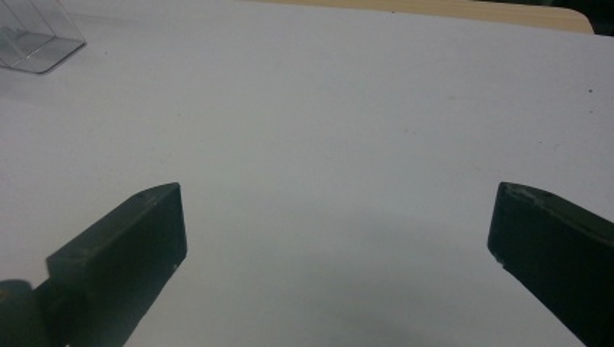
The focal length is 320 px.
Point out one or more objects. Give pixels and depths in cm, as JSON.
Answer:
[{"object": "box", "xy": [36, 33], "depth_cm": 33.2}]

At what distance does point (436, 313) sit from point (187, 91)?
0.780 feet

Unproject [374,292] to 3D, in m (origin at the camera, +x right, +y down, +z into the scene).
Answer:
(0.034, 0.058, 0.153)

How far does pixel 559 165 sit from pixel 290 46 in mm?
229

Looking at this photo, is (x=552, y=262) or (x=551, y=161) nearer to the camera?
(x=552, y=262)

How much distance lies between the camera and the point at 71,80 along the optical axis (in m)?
0.28

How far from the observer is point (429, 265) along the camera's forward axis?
0.16m

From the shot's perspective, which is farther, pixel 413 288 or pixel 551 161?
pixel 551 161

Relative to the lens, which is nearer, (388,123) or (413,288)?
(413,288)

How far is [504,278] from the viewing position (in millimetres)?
153

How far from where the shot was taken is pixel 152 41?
0.32 metres

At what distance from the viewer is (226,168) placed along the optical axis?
0.21m

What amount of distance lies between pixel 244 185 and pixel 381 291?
101 millimetres

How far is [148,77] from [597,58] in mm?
376

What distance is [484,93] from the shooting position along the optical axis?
0.24 meters

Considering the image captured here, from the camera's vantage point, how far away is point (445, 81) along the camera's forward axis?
24.7cm

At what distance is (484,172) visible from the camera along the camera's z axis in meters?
0.19

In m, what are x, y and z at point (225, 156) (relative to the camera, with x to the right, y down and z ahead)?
(-0.055, -0.012, 0.213)
